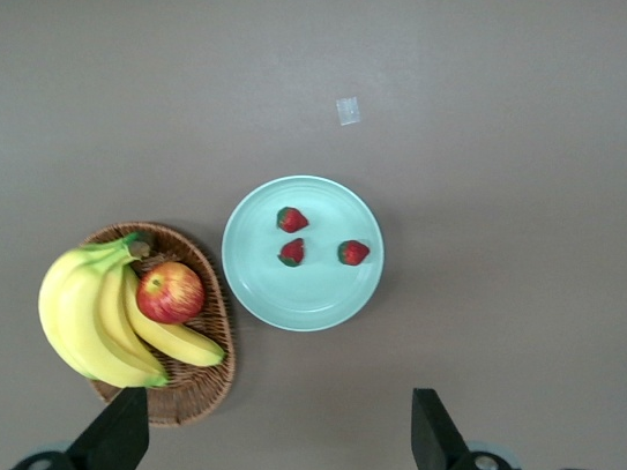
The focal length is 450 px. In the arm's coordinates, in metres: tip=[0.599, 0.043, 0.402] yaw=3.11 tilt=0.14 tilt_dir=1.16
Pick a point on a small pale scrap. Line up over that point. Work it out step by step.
Small pale scrap: at (348, 109)
Spot straight below the gripper: (318, 209)
Offset right in the image ≈ 0.037 m
Offset up in the image ≈ 0.120 m
Image right, in the arm's axes = (cos(yaw), sin(yaw)) = (cos(3.11), sin(3.11)) = (-1.000, 0.032)
Image up, in the arm's axes = (-sin(yaw), cos(yaw)) = (-0.032, -1.000)
Move = offset right × image right + offset up × image up = 0.037 × (-1.000, 0.032) + 0.120 × (-0.032, -1.000) = (-0.041, -0.119) m
Goal = tip + move = (0.599, 0.043) + (-0.041, -0.119) = (0.558, -0.076) m
Distance to move = √((-0.041)² + (-0.119)²) = 0.126 m
Lined up before the move (within 0.02 m)? 0.126 ≥ 0.02, so no
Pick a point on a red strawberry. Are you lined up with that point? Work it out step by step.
Red strawberry: at (350, 252)
Spot straight below the gripper: (318, 209)
Offset right in the image ≈ 0.039 m
Offset up in the image ≈ -0.048 m
Image right, in the arm's axes = (cos(yaw), sin(yaw)) = (cos(3.11), sin(3.11)) = (-1.000, 0.032)
Image up, in the arm's axes = (-sin(yaw), cos(yaw)) = (-0.032, -1.000)
Move = offset right × image right + offset up × image up = 0.039 × (-1.000, 0.032) + (-0.048) × (-0.032, -1.000) = (-0.037, 0.049) m
Goal = tip + move = (0.599, 0.043) + (-0.037, 0.049) = (0.562, 0.092) m
Distance to move = √((-0.037)² + 0.049²) = 0.061 m
Lined up (within 0.02 m)? 0.061 ≥ 0.02, so no
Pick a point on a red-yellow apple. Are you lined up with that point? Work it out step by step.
Red-yellow apple: at (171, 296)
Spot straight below the gripper: (318, 209)
Offset right in the image ≈ -0.168 m
Offset up in the image ≈ -0.088 m
Image right, in the arm's axes = (cos(yaw), sin(yaw)) = (cos(3.11), sin(3.11)) = (-1.000, 0.032)
Image up, in the arm's axes = (-sin(yaw), cos(yaw)) = (-0.032, -1.000)
Move = offset right × image right + offset up × image up = -0.168 × (-1.000, 0.032) + (-0.088) × (-0.032, -1.000) = (0.171, 0.083) m
Goal = tip + move = (0.599, 0.043) + (0.171, 0.083) = (0.770, 0.126) m
Distance to move = √(0.171² + 0.083²) = 0.190 m
Lined up (within 0.02 m)? 0.190 ≥ 0.02, so no
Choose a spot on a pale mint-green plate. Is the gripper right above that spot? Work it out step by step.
Pale mint-green plate: at (312, 296)
Spot straight below the gripper: (318, 209)
Offset right in the image ≈ -0.008 m
Offset up in the image ≈ -0.111 m
Image right, in the arm's axes = (cos(yaw), sin(yaw)) = (cos(3.11), sin(3.11)) = (-1.000, 0.032)
Image up, in the arm's axes = (-sin(yaw), cos(yaw)) = (-0.032, -1.000)
Move = offset right × image right + offset up × image up = -0.008 × (-1.000, 0.032) + (-0.111) × (-0.032, -1.000) = (0.012, 0.111) m
Goal = tip + move = (0.599, 0.043) + (0.012, 0.111) = (0.611, 0.154) m
Distance to move = √(0.012² + 0.111²) = 0.112 m
Lined up (within 0.02 m)? 0.112 ≥ 0.02, so no
